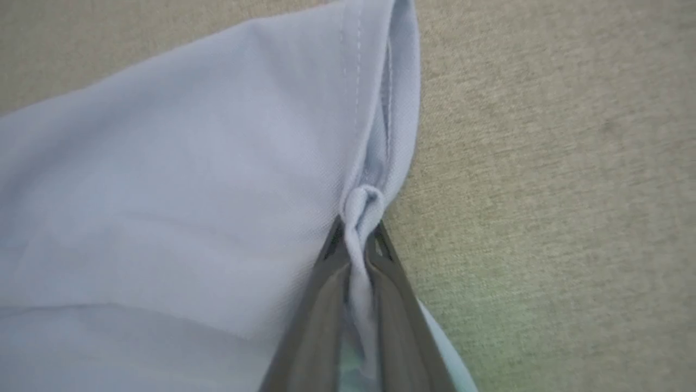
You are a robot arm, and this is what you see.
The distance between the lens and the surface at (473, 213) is 89 millimetres.
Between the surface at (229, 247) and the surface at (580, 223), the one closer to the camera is the surface at (580, 223).
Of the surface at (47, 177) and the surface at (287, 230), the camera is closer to the surface at (287, 230).
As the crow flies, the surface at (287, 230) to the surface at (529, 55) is 104 millimetres.
